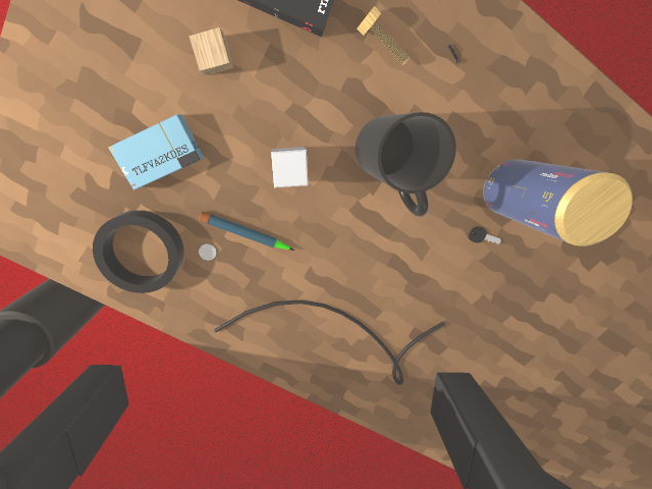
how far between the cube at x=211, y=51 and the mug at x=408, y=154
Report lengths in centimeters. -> 23.4 cm
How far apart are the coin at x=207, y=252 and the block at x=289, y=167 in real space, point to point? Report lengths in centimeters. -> 15.9 cm
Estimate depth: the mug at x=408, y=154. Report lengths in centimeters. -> 39.2 cm
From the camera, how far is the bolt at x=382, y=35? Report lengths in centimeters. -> 33.7 cm
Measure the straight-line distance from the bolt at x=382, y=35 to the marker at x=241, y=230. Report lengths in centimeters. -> 25.3 cm
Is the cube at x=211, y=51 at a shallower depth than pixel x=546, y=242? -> yes
